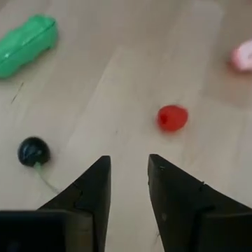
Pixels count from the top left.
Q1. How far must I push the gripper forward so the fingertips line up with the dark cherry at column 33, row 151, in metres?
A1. Around 0.058 metres

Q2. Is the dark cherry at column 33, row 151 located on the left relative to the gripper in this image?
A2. Yep

